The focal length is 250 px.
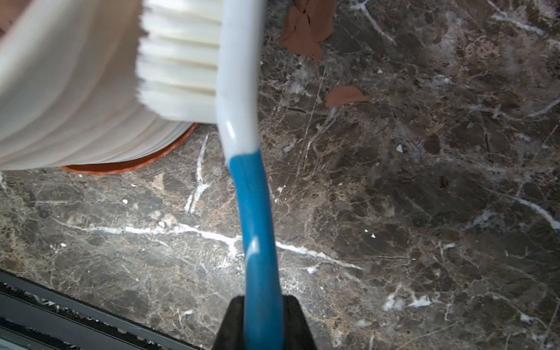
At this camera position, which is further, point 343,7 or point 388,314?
point 388,314

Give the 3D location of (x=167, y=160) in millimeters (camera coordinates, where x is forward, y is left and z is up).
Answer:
(225, 106, 13)

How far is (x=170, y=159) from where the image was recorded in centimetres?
22.6

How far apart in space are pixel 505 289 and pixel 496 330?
0.037 m

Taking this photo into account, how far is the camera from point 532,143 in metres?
0.246

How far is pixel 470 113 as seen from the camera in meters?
0.241

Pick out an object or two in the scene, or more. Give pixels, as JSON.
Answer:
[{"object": "blue brush", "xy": [247, 181]}]

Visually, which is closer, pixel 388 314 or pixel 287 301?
pixel 287 301

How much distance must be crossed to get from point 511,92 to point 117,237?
385 millimetres

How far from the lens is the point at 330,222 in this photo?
23.9cm

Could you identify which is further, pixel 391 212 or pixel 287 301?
pixel 391 212

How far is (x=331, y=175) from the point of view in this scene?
0.775 ft

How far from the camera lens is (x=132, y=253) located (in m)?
0.229

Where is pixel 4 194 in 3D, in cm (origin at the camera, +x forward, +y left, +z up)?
(21.7, 26.3, -1.7)

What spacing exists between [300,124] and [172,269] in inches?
6.87

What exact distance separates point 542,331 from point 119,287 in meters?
0.398

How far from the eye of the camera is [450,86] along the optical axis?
9.37 inches

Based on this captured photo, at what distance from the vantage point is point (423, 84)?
0.776ft
